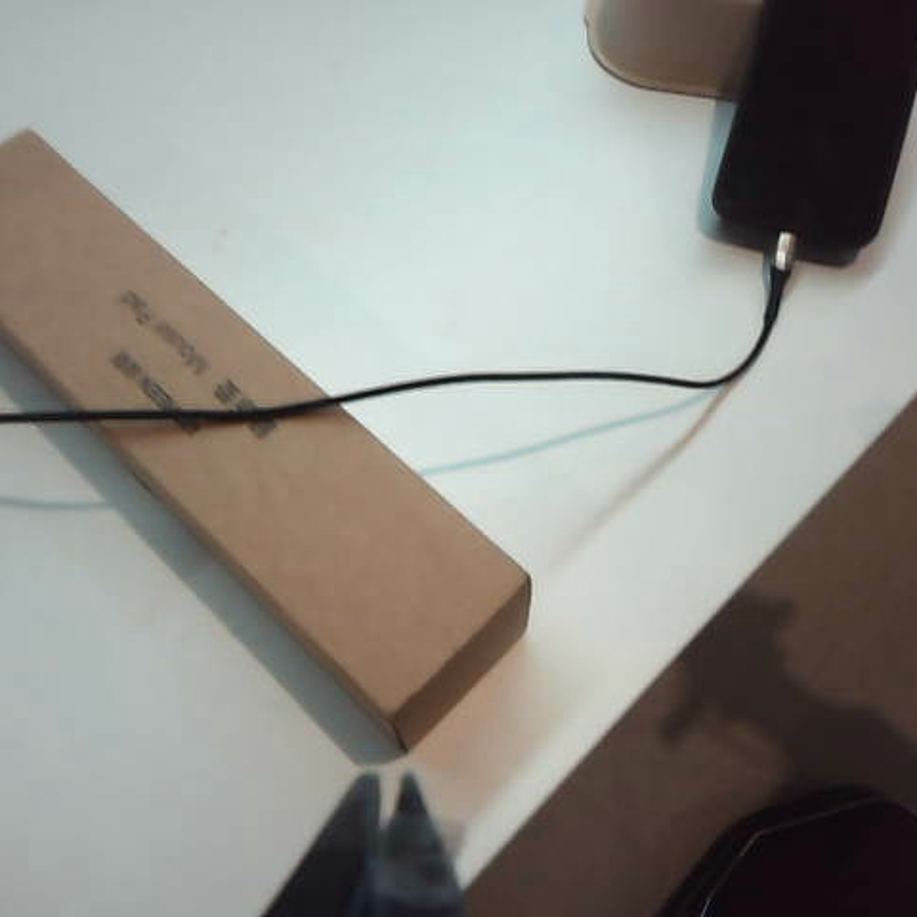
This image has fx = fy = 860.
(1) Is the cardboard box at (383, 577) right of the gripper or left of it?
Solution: For the cardboard box at (383, 577), it's left.
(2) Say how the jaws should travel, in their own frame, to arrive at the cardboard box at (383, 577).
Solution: It's 22 mm left, 92 mm down and 165 mm forward in the gripper's frame.
